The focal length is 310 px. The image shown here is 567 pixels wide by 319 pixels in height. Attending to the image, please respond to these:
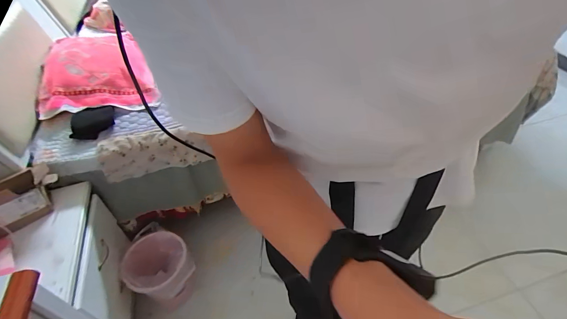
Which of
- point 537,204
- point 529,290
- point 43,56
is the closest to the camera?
point 43,56

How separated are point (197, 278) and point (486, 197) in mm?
1506

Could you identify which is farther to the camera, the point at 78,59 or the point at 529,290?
the point at 529,290

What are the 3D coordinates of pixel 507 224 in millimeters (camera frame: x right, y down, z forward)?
(1111, 321, 1540)

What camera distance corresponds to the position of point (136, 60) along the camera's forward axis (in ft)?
4.14

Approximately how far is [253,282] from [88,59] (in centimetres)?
104.1

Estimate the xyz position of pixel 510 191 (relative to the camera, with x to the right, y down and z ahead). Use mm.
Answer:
(1154, 162, 1580)

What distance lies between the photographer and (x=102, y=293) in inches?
34.02

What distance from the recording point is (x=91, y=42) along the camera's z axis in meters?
1.17

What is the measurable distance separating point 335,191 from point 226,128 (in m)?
0.16

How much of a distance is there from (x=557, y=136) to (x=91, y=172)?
2159 millimetres

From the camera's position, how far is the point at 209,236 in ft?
4.10

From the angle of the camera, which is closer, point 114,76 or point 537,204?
point 114,76

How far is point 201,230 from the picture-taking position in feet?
4.05

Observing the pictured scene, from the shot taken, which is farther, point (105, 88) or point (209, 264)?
point (209, 264)

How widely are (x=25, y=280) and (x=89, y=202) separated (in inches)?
14.51

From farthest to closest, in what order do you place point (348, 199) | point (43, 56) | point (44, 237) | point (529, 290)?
point (529, 290), point (43, 56), point (44, 237), point (348, 199)

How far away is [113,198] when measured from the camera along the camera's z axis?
1018 millimetres

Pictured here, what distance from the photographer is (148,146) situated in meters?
0.97

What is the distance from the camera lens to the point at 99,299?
0.84m

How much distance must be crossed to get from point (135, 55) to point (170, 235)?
75.6 cm

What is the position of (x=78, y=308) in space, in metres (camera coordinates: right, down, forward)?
(-0.505, 0.368, 0.766)

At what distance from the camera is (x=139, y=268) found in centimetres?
107.0
